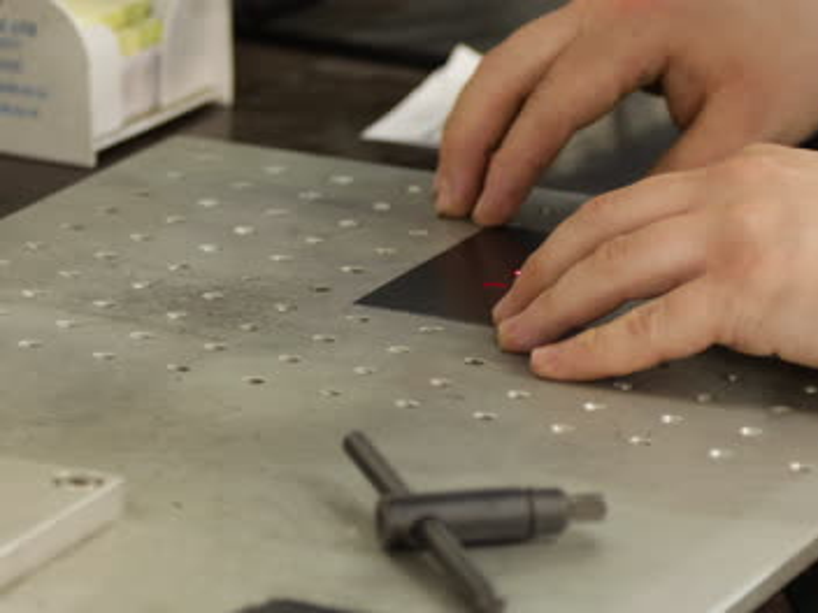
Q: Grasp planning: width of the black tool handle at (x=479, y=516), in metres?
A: Approximately 0.015 metres.
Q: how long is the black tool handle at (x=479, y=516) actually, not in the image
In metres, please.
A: Roughly 0.065 metres.
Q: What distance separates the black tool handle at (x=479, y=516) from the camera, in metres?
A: Around 0.745 metres.
